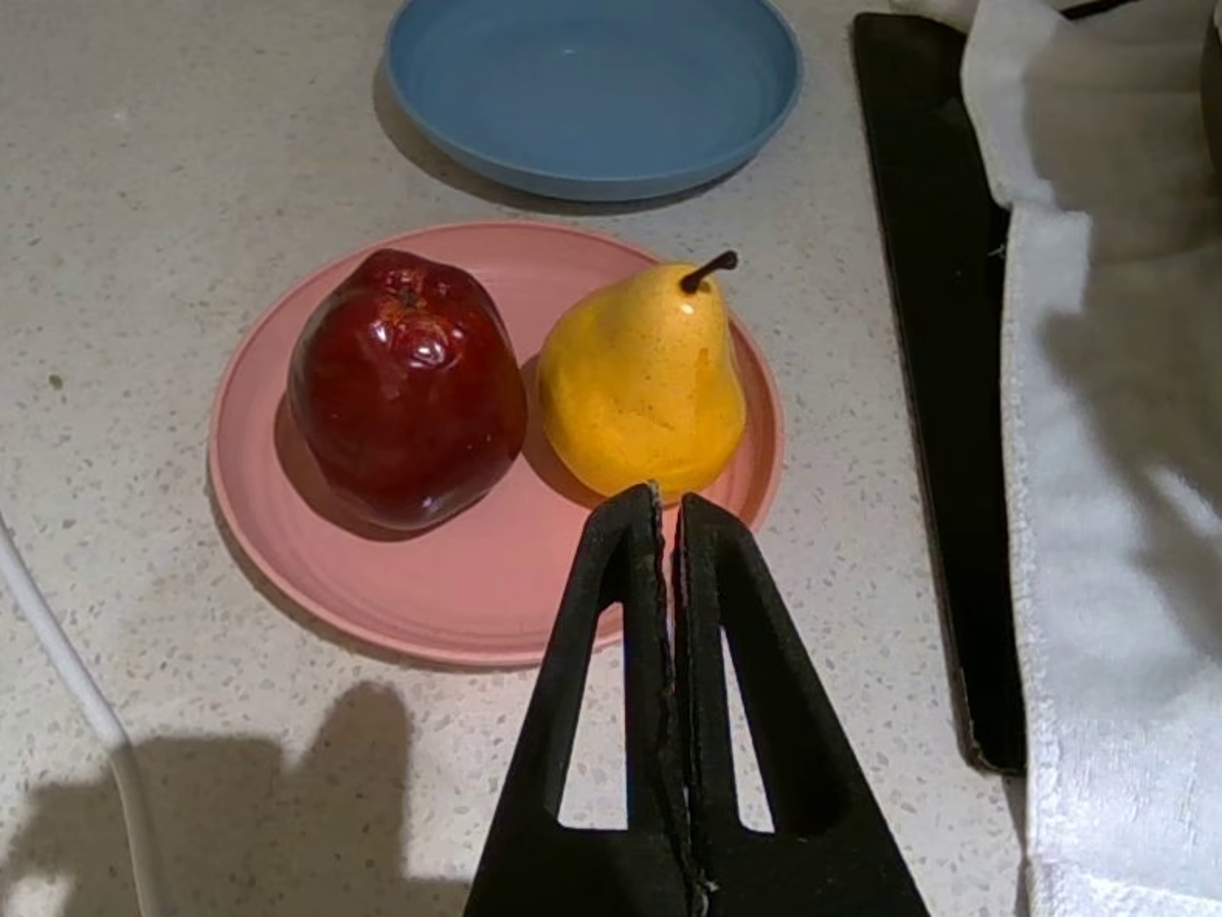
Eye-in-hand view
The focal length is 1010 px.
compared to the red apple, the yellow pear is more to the right in this shot.
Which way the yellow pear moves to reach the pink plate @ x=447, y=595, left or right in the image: left.
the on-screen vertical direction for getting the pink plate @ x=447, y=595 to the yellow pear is up
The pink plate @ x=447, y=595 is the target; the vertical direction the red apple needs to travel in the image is down.
